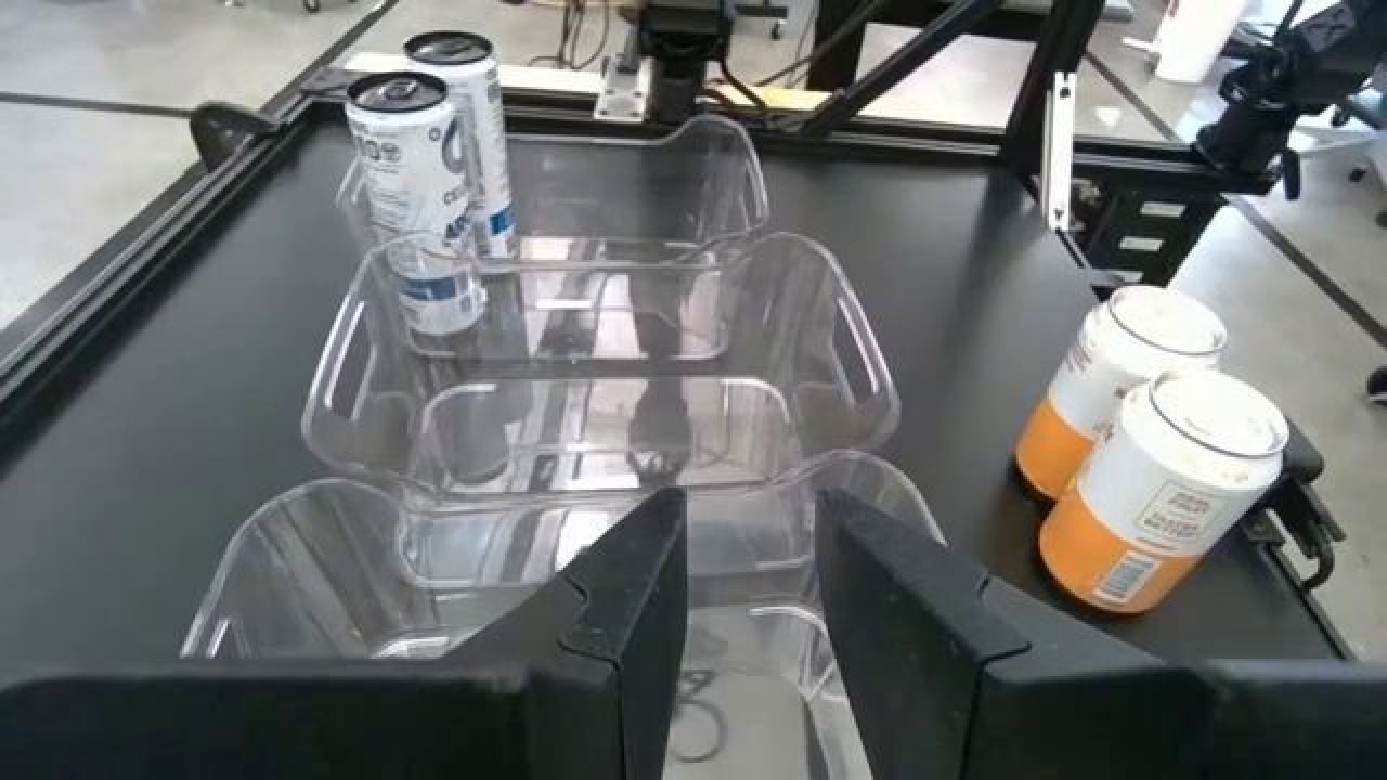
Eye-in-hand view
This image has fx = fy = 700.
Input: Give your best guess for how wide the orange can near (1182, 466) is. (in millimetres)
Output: 66 mm
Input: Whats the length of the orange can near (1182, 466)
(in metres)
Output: 0.128 m
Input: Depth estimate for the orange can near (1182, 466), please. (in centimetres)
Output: 28.8 cm
